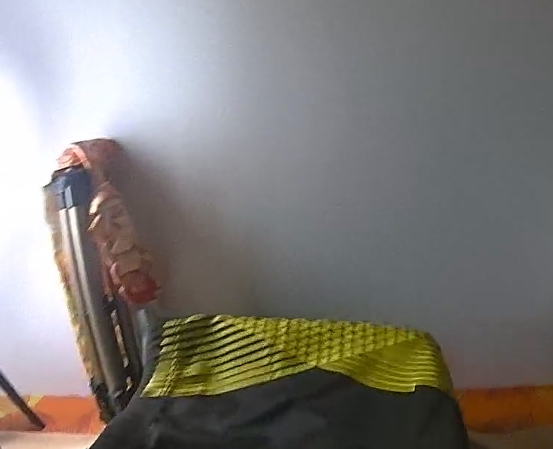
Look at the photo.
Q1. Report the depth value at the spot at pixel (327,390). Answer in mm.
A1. Approximately 300 millimetres.

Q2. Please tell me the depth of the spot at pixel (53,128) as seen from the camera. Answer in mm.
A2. 450 millimetres, roughly.

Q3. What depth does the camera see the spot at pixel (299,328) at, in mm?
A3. The depth is 352 millimetres.

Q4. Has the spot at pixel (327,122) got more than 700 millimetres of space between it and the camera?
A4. No

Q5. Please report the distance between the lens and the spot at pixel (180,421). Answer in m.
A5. 0.278 metres from the camera.

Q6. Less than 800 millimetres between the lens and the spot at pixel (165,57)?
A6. Yes

